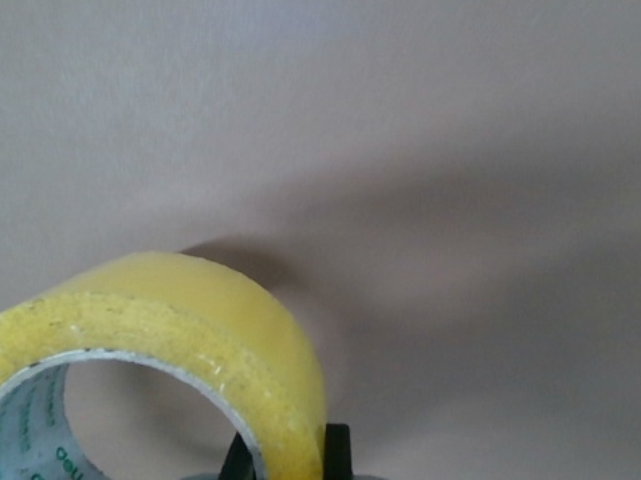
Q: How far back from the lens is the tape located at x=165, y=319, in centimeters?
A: Roughly 11.5 cm.
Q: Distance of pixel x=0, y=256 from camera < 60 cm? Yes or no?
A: Yes
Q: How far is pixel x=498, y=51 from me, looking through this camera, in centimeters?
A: Looks like 20.1 cm.
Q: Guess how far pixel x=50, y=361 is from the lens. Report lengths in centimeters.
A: About 11.7 cm from the camera.
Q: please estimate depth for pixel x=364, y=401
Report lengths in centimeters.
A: Close to 23.3 cm.
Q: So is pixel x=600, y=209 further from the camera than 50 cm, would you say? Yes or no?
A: No
